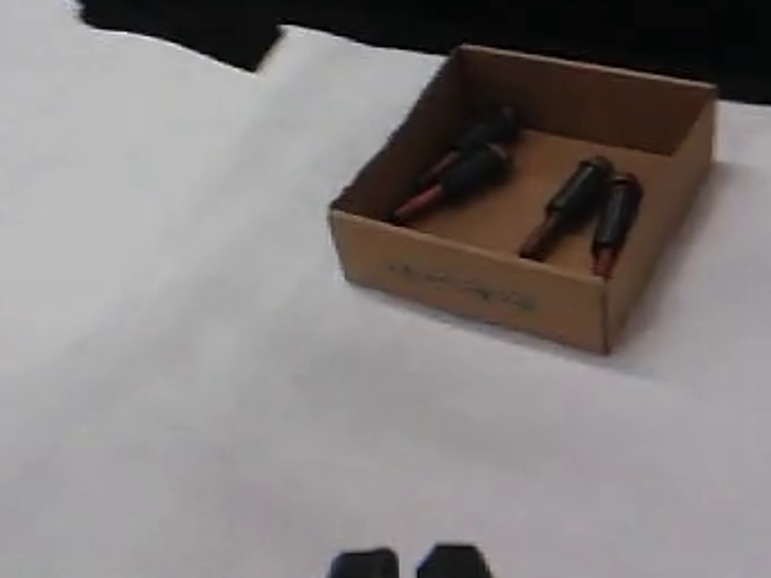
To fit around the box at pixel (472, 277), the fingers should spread 6.3 in.
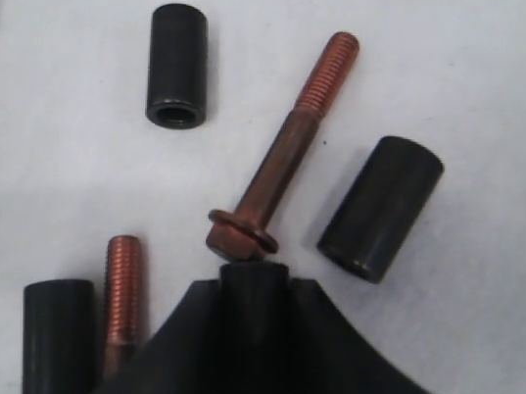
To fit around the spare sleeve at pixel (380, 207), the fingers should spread 0.6 in.
